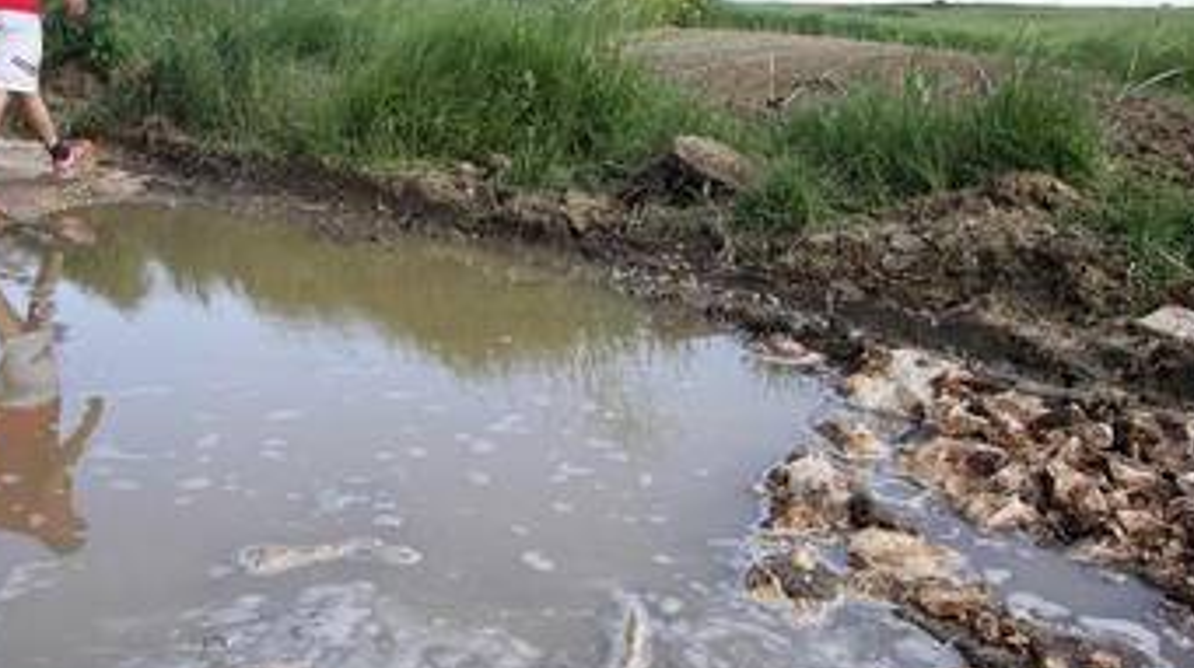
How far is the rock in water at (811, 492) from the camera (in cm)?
289.1
